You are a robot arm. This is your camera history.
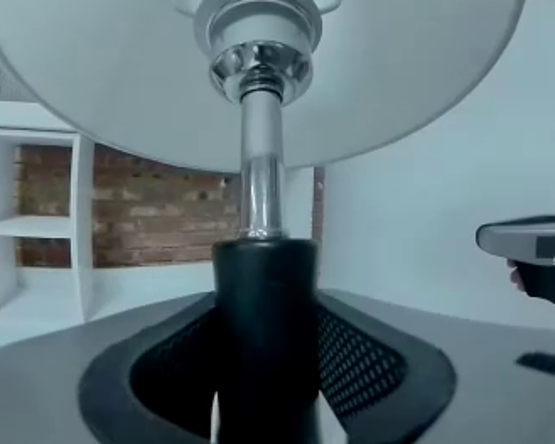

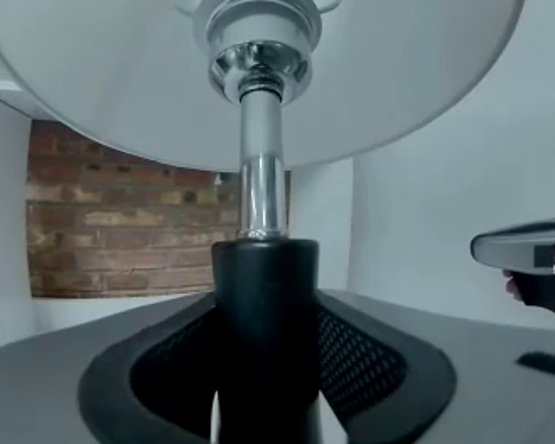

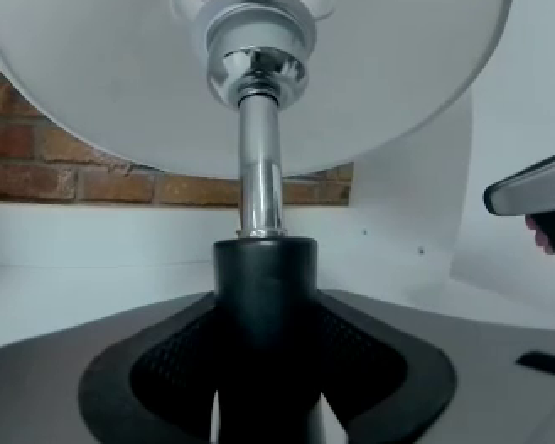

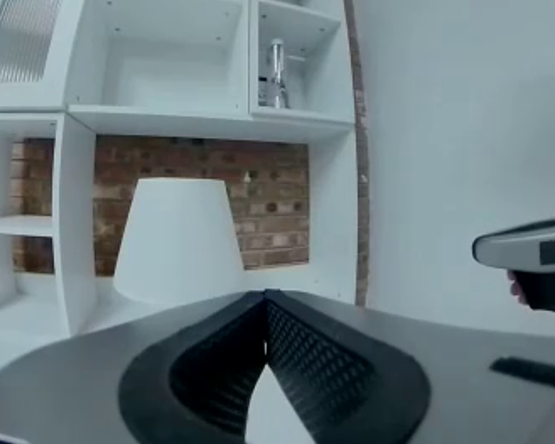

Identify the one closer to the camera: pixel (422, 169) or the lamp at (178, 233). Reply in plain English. The lamp at (178, 233), I think.
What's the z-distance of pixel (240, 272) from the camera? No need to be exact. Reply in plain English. I'd estimate 0.40 m.
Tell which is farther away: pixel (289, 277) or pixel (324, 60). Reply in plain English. Farther: pixel (289, 277)
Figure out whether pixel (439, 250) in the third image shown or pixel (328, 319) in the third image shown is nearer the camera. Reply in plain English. I'd say pixel (328, 319) in the third image shown.
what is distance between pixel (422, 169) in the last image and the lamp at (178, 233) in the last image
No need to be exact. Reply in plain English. Just about 0.80 m.
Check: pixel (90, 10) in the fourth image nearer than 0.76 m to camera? yes
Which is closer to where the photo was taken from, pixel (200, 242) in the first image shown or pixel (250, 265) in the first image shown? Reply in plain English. Pixel (250, 265) in the first image shown is closest.
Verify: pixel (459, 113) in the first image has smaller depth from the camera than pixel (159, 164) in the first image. yes
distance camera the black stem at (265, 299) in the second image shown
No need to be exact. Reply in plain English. The depth is 0.09 m.
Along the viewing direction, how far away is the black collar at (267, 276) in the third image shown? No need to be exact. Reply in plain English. 0.08 m or so.
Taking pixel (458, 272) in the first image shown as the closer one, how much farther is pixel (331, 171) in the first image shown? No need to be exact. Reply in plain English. About 0.44 m.
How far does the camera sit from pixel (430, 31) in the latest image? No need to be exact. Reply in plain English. That's 0.63 m.
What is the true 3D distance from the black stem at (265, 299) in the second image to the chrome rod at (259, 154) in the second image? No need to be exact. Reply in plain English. It's about 0.05 m.
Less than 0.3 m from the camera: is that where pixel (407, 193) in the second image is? no
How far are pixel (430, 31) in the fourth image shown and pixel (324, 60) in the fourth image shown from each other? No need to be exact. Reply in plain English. My estimate is 0.40 m.
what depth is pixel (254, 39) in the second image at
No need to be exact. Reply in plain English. The depth is 0.08 m.
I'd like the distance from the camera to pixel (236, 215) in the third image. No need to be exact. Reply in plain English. Somewhere near 0.39 m.
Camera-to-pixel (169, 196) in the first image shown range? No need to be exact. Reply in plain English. Its depth is about 0.90 m.
